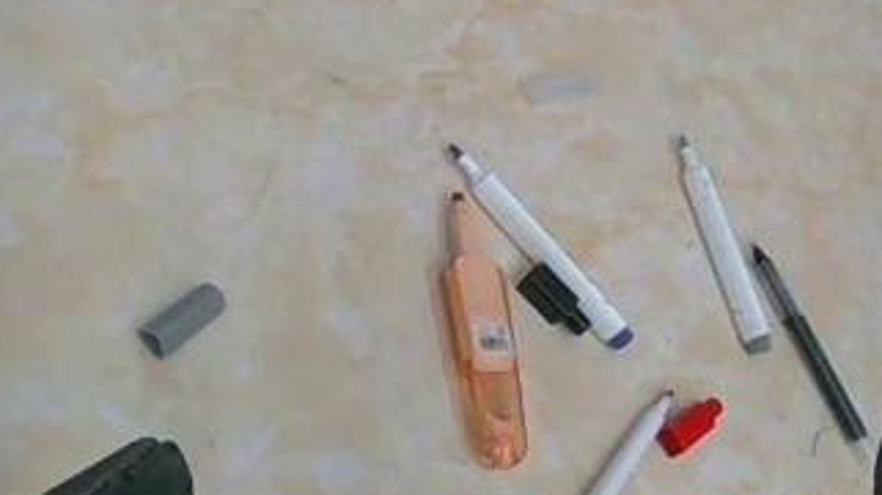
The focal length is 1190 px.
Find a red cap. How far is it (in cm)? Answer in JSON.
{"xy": [688, 427], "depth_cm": 50.4}
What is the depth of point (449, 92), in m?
0.520
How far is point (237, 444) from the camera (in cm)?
41.3
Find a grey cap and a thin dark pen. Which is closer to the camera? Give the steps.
Grey cap: at (182, 320), depth ≈ 41.1 cm
Thin dark pen: at (809, 347), depth ≈ 56.5 cm
Compare the depths: 41.1 < 56.5
Answer: grey cap
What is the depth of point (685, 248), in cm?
55.6
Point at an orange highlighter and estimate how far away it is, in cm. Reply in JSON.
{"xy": [482, 367], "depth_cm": 46.1}
